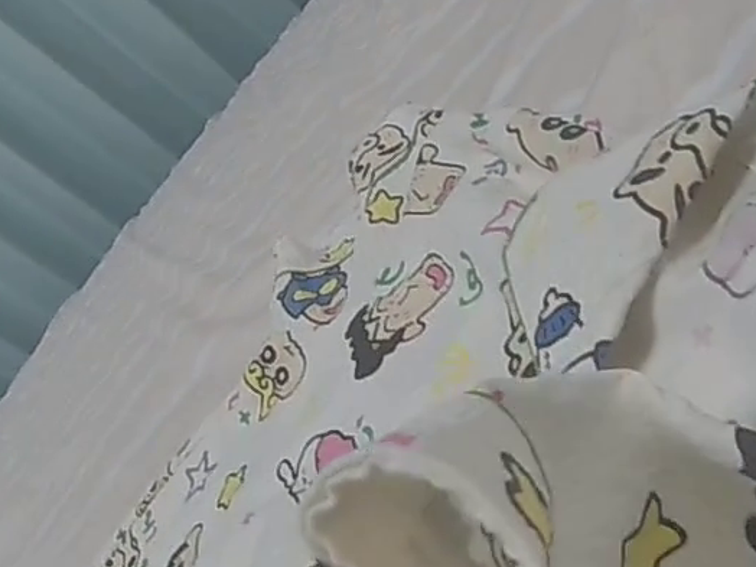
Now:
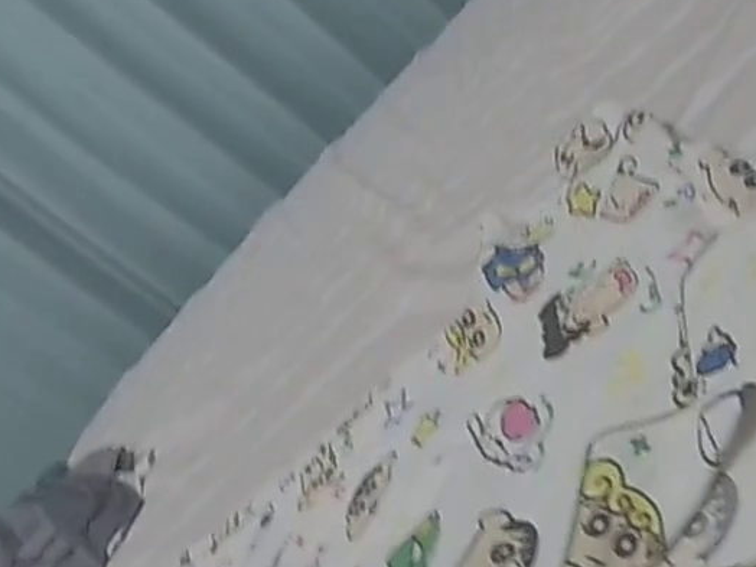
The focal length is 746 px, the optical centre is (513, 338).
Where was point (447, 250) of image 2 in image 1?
[244, 294]
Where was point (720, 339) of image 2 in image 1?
[559, 301]
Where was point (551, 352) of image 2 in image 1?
[364, 371]
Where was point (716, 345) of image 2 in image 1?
[555, 309]
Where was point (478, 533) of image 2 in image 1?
out of view
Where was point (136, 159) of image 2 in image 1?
out of view
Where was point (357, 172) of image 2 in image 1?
[151, 245]
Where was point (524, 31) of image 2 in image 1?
[314, 74]
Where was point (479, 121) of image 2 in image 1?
[272, 166]
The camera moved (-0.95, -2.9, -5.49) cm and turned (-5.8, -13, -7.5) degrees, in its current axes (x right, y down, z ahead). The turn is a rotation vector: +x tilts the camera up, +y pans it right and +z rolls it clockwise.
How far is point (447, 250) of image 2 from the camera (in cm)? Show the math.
Match in image 1: (244, 294)
Lens distortion: too large to triangulate
Depth ≈ 56.9 cm
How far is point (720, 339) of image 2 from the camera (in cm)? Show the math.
Match in image 1: (559, 301)
Lens distortion: small
Corrected for the turn = (559, 301) rotated by (5.8, 13, 7.5) degrees = (745, 240)
Disparity in y = 240 − 339 = -99 px
Pixels from centre = 240 − 338 = -98 px
Depth = (focal length × move down − pixels from centre × move ahead) ÷ disparity = (746 × (-2.9) − (-98) × (-5.49)) ÷ (-99) = (-2163.4 − 538.02) ÷ (-99) = -2701.42 ÷ (-99) = 27.3 cm
